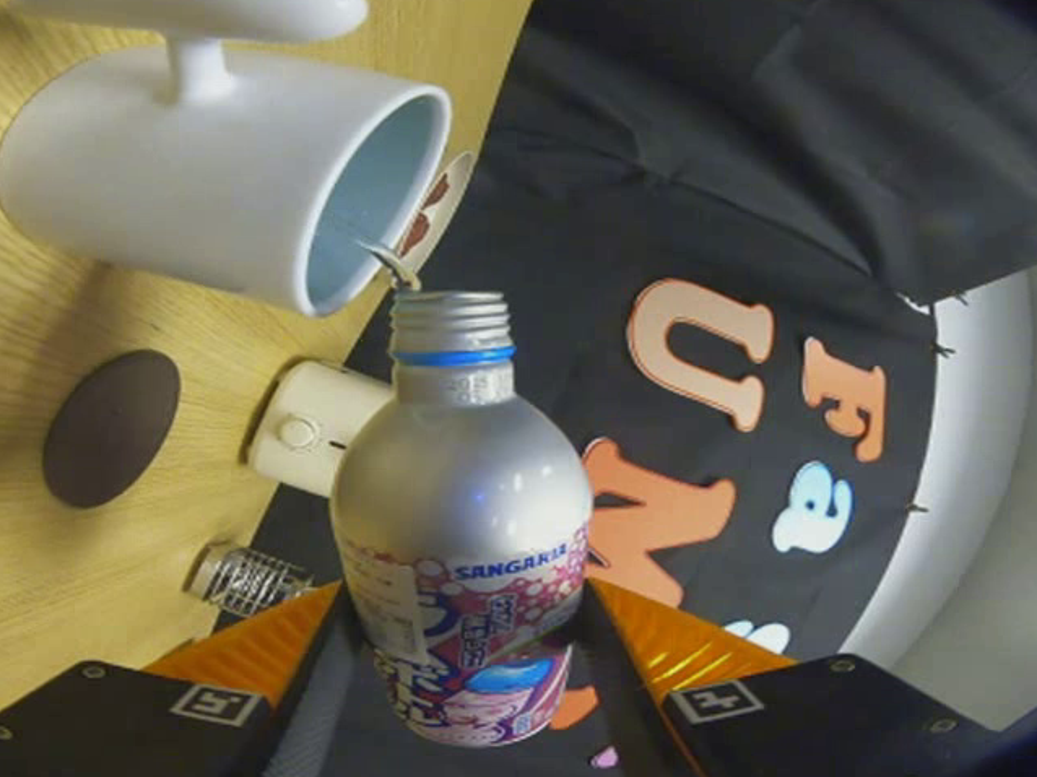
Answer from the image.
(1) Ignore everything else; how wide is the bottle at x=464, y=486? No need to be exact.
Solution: 6cm
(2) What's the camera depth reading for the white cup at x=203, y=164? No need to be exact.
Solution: 8cm
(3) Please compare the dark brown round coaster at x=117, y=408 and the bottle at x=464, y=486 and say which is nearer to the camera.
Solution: The bottle
